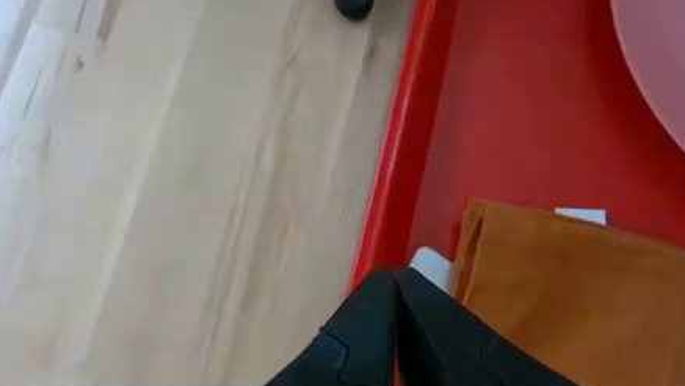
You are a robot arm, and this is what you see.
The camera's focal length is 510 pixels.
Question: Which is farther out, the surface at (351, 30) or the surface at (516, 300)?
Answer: surface at (351, 30)

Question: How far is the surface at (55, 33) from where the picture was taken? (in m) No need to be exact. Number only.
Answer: 0.28

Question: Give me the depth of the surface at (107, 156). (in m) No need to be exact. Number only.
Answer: 0.26

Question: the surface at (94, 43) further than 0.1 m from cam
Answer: Yes

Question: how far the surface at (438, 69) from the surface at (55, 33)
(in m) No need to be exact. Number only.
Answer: 0.20

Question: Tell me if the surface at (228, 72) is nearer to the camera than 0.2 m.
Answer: No

